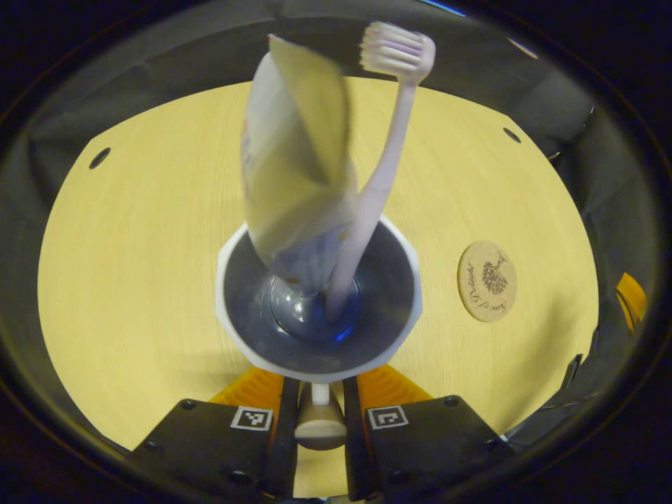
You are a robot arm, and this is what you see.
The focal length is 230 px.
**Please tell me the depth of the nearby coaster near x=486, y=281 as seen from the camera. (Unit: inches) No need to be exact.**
It's 8 inches away.

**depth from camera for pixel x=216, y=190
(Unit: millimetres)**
Maybe 195 millimetres.

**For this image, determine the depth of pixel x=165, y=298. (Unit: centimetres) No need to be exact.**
15 centimetres from the camera.

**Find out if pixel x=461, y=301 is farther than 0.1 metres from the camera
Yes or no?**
yes

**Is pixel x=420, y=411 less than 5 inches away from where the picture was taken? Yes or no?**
yes

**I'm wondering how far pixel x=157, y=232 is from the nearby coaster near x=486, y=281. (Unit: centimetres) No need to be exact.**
Roughly 35 centimetres.

